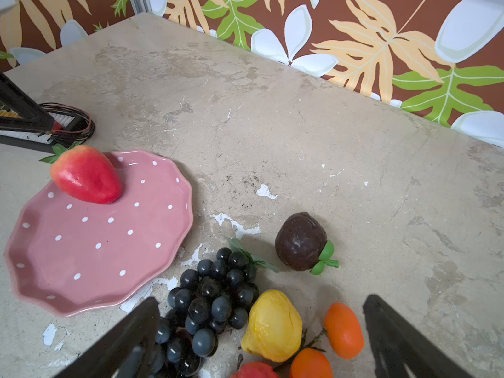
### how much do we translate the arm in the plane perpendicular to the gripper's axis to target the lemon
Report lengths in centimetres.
right by 1.2, down by 9.6

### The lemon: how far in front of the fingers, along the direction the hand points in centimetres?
5.0

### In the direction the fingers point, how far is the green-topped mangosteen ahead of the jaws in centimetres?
11.1

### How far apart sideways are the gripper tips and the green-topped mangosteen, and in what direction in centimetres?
right by 4.5

